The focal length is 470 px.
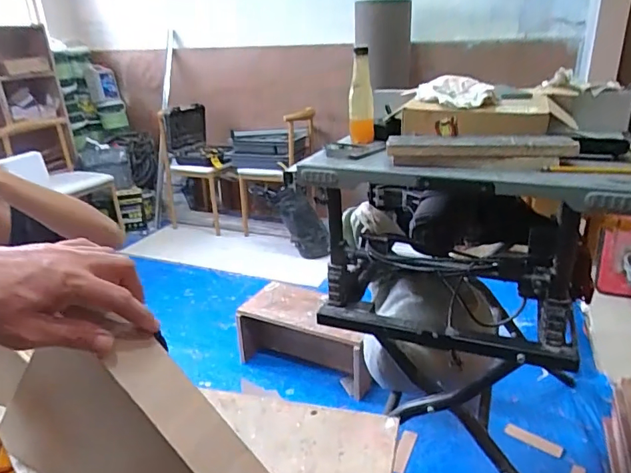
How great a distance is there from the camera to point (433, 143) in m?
0.81

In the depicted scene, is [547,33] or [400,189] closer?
[400,189]

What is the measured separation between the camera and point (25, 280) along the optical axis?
329mm

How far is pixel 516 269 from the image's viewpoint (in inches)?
31.63

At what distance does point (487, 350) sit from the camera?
83.3 centimetres

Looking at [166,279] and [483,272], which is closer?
[483,272]

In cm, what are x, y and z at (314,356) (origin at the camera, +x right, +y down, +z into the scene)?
(-0.5, 42.6, 166.7)

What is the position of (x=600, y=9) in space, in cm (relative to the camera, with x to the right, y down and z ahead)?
(122.2, -97.2, 201.1)

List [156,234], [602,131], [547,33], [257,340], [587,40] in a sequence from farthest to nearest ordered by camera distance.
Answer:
[156,234] → [547,33] → [587,40] → [257,340] → [602,131]

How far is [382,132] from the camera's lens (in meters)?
1.05

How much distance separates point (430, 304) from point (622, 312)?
1315 millimetres

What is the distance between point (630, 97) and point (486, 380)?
0.68 meters

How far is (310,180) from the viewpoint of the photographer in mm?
873

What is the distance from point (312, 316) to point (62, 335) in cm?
123.8

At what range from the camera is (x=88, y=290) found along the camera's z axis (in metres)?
0.35

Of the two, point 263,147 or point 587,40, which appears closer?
point 587,40

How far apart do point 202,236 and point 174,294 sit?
0.66 metres

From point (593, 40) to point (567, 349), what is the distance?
6.104 feet

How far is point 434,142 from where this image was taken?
2.657 feet

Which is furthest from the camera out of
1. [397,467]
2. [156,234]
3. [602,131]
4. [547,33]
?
[156,234]

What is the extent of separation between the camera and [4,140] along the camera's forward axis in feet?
7.94

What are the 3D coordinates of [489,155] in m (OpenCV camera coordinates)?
(0.292, -0.136, 0.787)

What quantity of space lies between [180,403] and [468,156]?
0.61m
